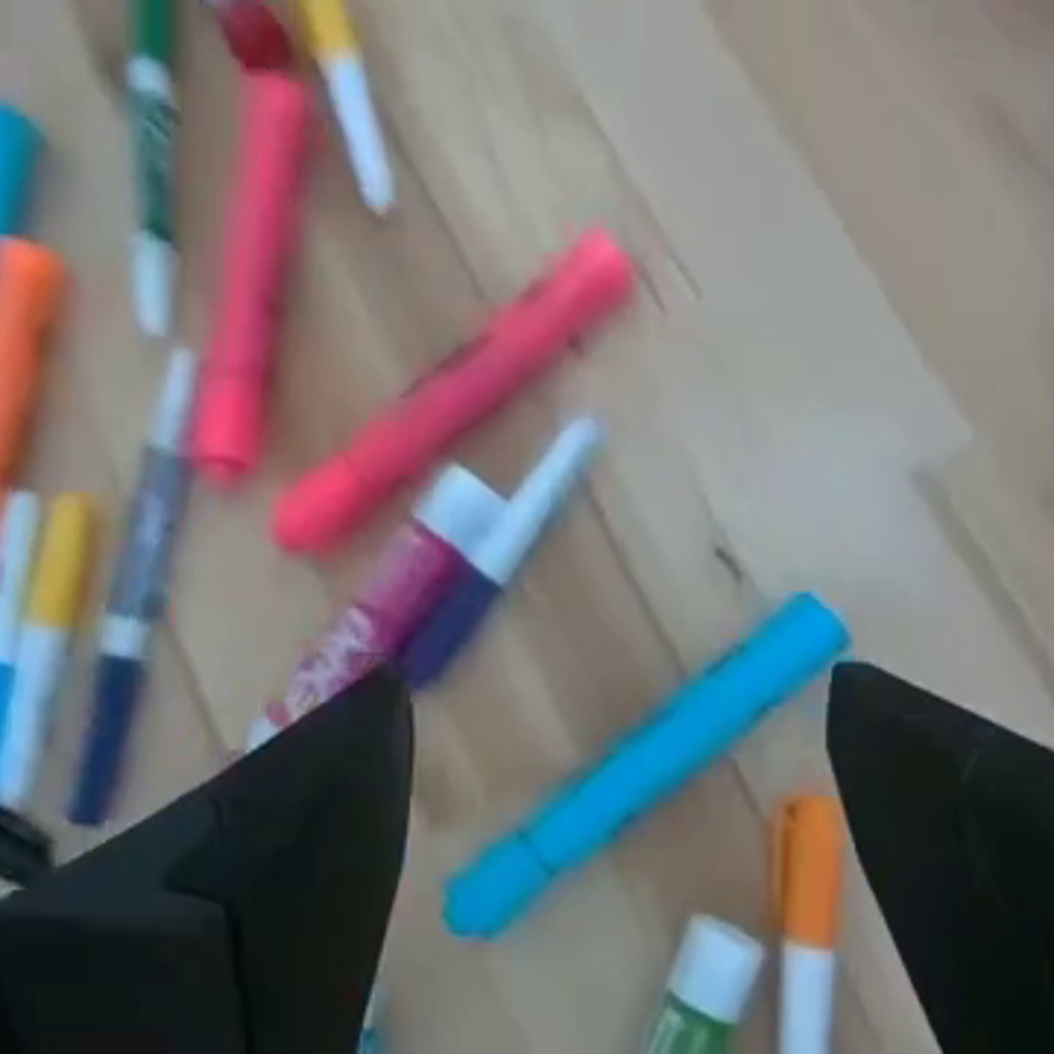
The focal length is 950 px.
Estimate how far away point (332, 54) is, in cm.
28.3
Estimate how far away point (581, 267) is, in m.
0.257
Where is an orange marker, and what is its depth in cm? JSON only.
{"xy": [21, 264], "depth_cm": 28.0}
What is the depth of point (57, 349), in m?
0.287
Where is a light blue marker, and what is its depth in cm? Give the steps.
Pixel: (791, 648)
Edges: (453, 926), (832, 613)
Apparent span = sqrt((832 - 453)**2 + (926 - 613)**2) = 492 px
True span ~ 12.0 cm
Distance from the camera = focal length * true span / apparent span = 950 * 12.0 / 492 = 23.2 cm
